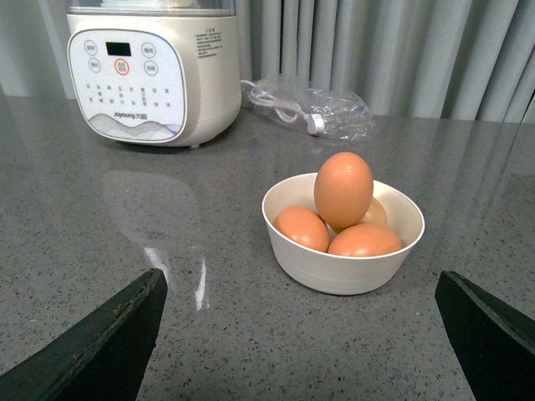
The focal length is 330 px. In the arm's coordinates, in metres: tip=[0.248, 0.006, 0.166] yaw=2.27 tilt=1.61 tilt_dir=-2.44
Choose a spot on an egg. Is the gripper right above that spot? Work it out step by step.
Egg: at (298, 223)
Where the gripper would land: below the image
Offset right in the image ≈ 0.011 m
Offset up in the image ≈ 0.132 m
Image right, in the arm's axes = (cos(yaw), sin(yaw)) = (cos(2.27), sin(2.27)) = (-0.644, 0.765)
Image up, in the arm's axes = (-sin(yaw), cos(yaw)) = (-0.765, -0.644)
Move = offset right × image right + offset up × image up = 0.011 × (-0.644, 0.765) + 0.132 × (-0.765, -0.644) = (-0.108, -0.077) m
Goal = tip + move = (0.248, 0.006) + (-0.108, -0.077) = (0.140, -0.071) m
Distance to move = √((-0.108)² + (-0.077)²) = 0.133 m
Lined up (within 0.02 m)? 0.133 ≥ 0.02, so no
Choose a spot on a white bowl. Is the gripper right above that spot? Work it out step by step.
White bowl: at (328, 273)
Where the gripper would land: below the image
Offset right in the image ≈ 0.028 m
Offset up in the image ≈ 0.093 m
Image right, in the arm's axes = (cos(yaw), sin(yaw)) = (cos(2.27), sin(2.27)) = (-0.644, 0.765)
Image up, in the arm's axes = (-sin(yaw), cos(yaw)) = (-0.765, -0.644)
Move = offset right × image right + offset up × image up = 0.028 × (-0.644, 0.765) + 0.093 × (-0.765, -0.644) = (-0.089, -0.038) m
Goal = tip + move = (0.248, 0.006) + (-0.089, -0.038) = (0.159, -0.032) m
Distance to move = √((-0.089)² + (-0.038)²) = 0.097 m
Lined up (within 0.02 m)? 0.097 ≥ 0.02, so no
